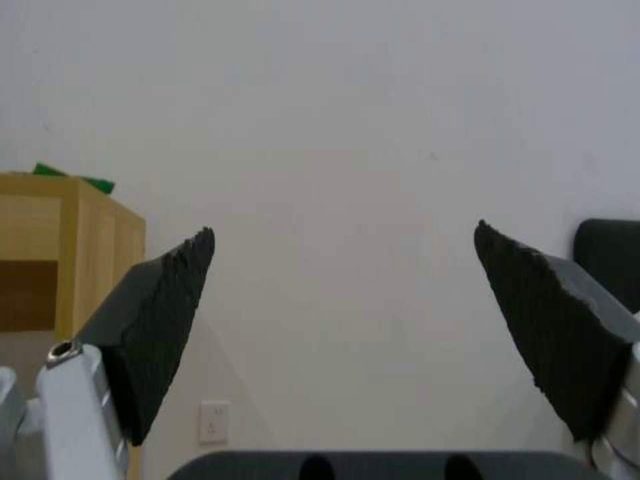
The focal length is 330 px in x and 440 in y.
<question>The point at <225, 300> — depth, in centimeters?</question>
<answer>100.3 centimeters</answer>
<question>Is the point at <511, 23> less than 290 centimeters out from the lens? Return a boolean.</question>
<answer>true</answer>
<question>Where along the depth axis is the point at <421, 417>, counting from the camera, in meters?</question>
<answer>1.111 meters</answer>
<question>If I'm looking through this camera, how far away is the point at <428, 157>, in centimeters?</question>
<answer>114.5 centimeters</answer>
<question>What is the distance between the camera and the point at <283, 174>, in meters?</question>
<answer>1.039 meters</answer>
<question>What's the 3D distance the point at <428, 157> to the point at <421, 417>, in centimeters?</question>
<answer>68.0 centimeters</answer>
